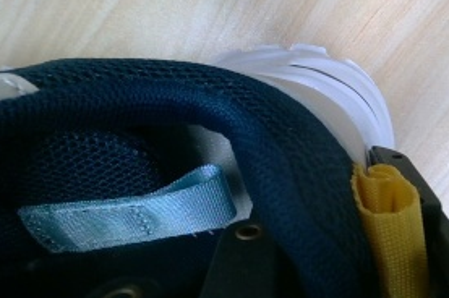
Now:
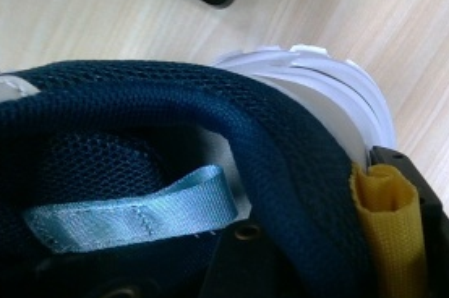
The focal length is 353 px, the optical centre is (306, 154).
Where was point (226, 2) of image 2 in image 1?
out of view
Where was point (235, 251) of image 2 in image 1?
on the gripper
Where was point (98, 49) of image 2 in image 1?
out of view
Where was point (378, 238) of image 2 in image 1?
moved
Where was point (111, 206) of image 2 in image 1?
moved
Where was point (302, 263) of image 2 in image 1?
on the gripper
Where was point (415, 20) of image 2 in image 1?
out of view
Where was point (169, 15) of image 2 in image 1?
out of view
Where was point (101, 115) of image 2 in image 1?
on the gripper
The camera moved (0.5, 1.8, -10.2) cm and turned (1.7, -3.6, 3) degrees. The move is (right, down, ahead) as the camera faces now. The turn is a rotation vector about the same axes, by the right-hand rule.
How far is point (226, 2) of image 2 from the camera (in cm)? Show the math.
Same point in image 1: out of view, so can't triangulate
Depth by eye ≈ 25.2 cm
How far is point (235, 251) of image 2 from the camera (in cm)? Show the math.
Same point in image 1: it moves with the camera, so can't triangulate
Depth by eye ≈ 6.9 cm
